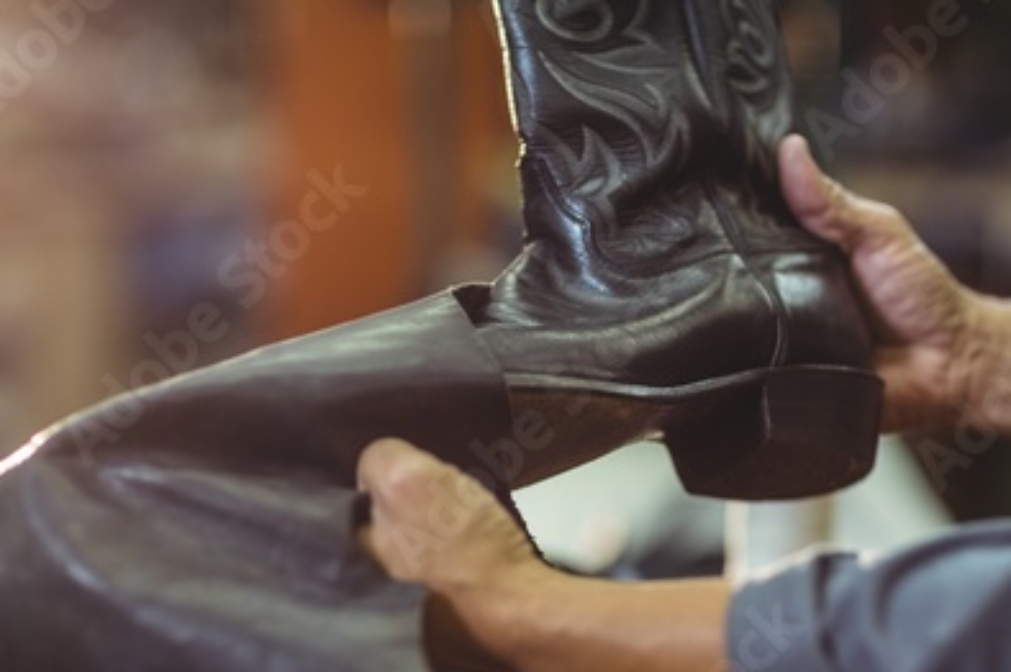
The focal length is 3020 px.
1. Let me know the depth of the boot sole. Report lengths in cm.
Depth: 169 cm.
